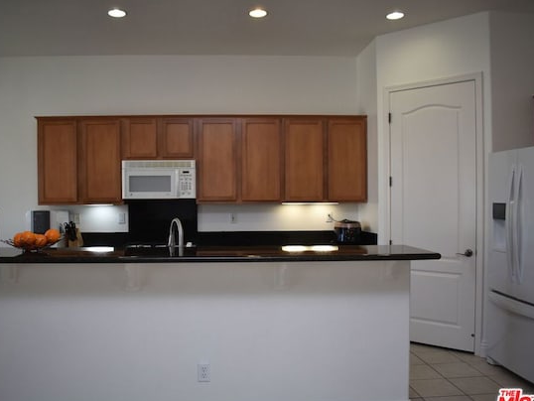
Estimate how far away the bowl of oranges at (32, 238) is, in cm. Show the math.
Endpoints: (2, 241), (61, 236)
Physical span ≈ 32.8 cm
Span in pixels = √((61 - 2)² + (241 - 236)²) = 59 px
Focal length ≈ 420 px
Depth = focal length × physical span / span in pixels = 420 × 32.8 / 59 = 233.5 cm
